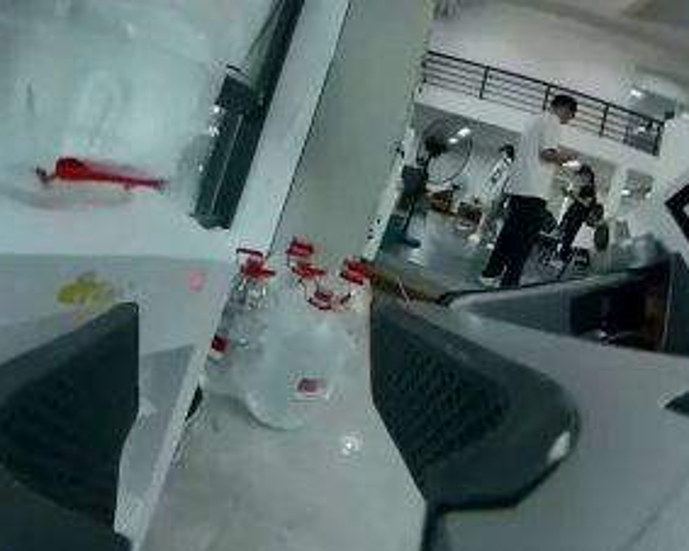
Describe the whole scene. A tilted view looks between two dark, textured gripper fingers at a group of clear plastic jugs on a pale, shiny surface. At the upper left is a large translucent item with a red piece on it. In the background is a big indoor space with people, a large fan and an upper level with a dark railing.
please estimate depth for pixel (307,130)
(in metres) 1.71 meters
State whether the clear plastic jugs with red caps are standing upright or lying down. The jugs in the middle are standing upright.
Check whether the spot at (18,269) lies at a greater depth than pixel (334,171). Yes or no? No
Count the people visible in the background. Three people
